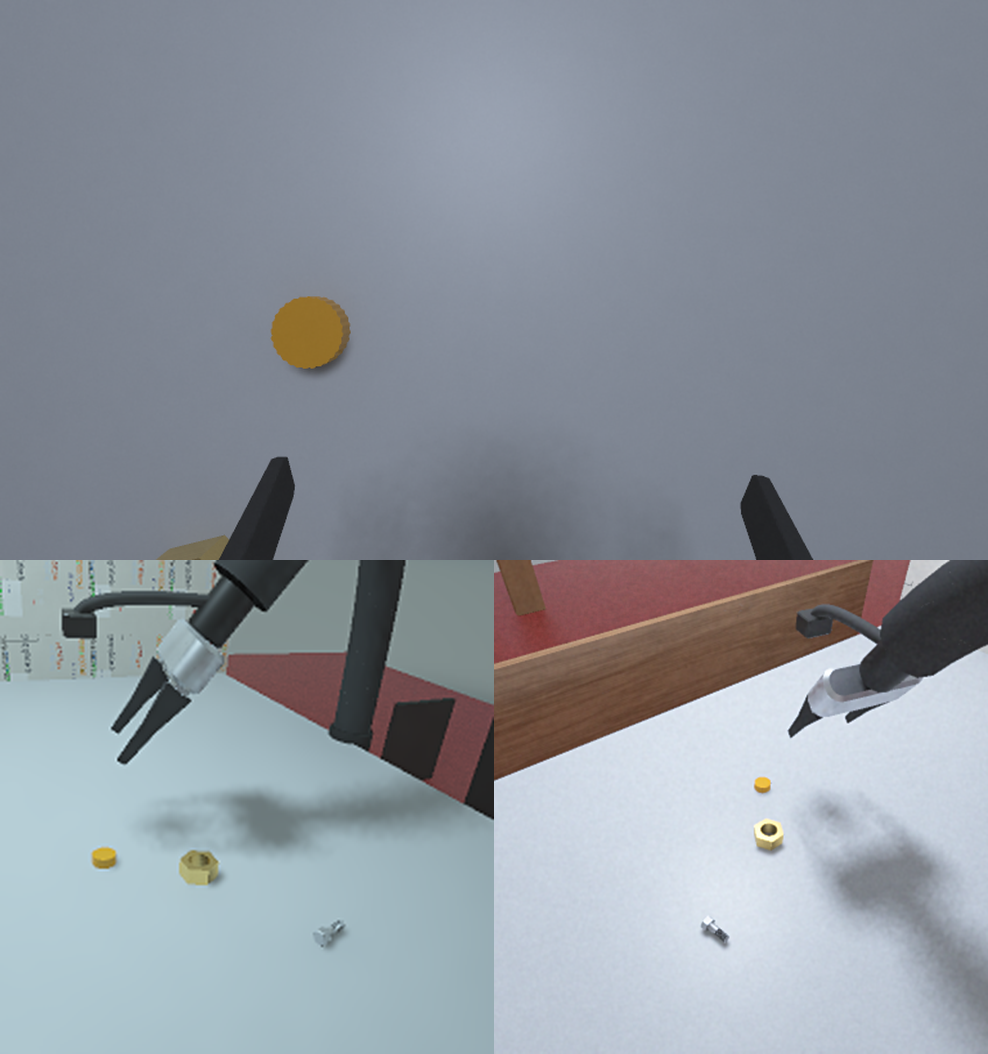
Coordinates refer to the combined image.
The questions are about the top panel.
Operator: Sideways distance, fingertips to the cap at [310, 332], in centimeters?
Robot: 7.6 to the left
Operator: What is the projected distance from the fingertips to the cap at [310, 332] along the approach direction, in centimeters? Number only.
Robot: 9.4
